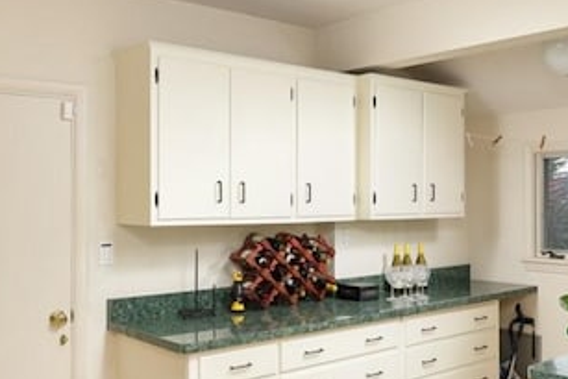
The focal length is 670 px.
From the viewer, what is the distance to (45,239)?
308 cm

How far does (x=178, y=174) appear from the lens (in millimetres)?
3157

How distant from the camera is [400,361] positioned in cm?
356

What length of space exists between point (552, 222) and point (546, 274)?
1.15ft

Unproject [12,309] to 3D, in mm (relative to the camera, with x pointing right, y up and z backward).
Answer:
(-1173, -523, -2988)

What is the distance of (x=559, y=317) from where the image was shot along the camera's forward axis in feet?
13.8

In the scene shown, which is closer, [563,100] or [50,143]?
[50,143]

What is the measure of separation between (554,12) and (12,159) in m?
2.46

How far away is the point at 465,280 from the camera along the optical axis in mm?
4721

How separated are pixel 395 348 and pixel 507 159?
5.73 feet

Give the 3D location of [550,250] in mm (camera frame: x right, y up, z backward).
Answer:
(1794, -411, -4352)

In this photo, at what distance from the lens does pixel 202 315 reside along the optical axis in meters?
3.44

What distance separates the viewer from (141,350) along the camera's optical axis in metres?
3.11

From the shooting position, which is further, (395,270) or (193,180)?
(395,270)

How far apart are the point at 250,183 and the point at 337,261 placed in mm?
978

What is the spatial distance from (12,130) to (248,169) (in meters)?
1.09

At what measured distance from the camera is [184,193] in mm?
3174

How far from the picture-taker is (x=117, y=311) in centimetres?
327

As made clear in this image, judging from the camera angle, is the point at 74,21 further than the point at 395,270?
No

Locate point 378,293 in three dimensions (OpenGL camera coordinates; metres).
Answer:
(0.56, -0.61, -3.89)

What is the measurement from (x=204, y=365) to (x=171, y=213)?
714 mm
